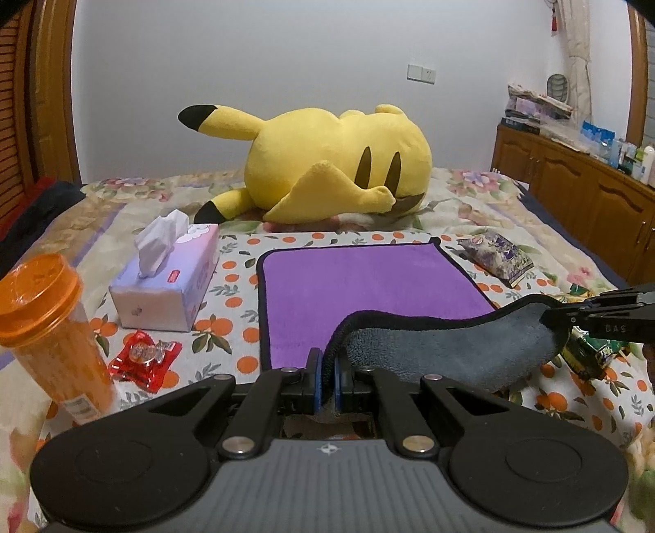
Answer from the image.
Give me the depth of the point at column 203, row 425.
1: 6.7 cm 2: 9.6 cm
1
How much larger is the depth of the point at column 256, row 119 than that of the purple towel at column 368, row 287?
1: 13.0 cm 2: 8.1 cm
1
Where along the depth axis is the point at column 477, row 293, counting from the camera?
1: 38.8 cm 2: 14.2 cm 3: 23.4 cm 4: 64.2 cm
1
